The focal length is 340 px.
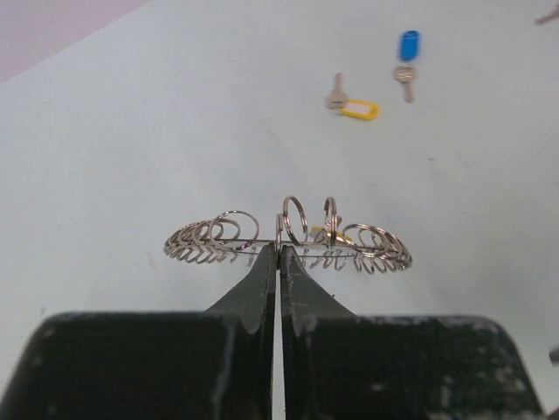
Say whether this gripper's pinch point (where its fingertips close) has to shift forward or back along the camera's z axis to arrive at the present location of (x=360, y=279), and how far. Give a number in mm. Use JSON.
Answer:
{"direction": "forward", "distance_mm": 201}

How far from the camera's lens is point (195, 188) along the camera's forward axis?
41.4 cm

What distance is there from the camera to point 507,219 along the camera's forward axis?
34.7cm

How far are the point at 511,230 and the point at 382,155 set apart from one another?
0.152m

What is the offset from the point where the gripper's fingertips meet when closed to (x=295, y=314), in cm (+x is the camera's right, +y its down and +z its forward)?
(0.5, 0.6, -7.1)

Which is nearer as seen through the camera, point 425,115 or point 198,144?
point 425,115

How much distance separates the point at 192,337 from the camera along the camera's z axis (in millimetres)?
34

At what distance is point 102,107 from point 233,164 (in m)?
0.225

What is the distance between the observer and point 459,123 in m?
0.388

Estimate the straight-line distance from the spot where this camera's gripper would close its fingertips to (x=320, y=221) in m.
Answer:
0.231

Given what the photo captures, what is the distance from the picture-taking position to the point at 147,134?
453mm

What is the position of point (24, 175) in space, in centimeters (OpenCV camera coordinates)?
(-35.2, -5.1, 46.1)

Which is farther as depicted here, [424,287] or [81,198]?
[81,198]

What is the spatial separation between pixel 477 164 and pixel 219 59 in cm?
35.8

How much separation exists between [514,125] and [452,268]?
18.1 centimetres

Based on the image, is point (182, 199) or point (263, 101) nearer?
point (182, 199)

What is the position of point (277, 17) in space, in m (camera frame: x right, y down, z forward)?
(-0.008, -0.279, 0.484)

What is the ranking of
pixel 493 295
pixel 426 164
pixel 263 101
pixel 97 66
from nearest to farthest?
pixel 493 295 → pixel 426 164 → pixel 263 101 → pixel 97 66

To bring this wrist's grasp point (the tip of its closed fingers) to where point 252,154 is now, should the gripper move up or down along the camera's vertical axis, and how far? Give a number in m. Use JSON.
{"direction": "up", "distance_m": 0.089}

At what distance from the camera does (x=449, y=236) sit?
0.350 metres

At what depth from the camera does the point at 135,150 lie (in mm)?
446

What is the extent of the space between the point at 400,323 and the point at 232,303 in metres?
0.059

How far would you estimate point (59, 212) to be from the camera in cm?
43.4

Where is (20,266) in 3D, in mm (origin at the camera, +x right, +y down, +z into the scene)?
(-323, 66, 416)

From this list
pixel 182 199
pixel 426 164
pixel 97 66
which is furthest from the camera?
pixel 97 66

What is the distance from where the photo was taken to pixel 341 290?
1.148 ft

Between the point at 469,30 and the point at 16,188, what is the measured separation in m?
0.629
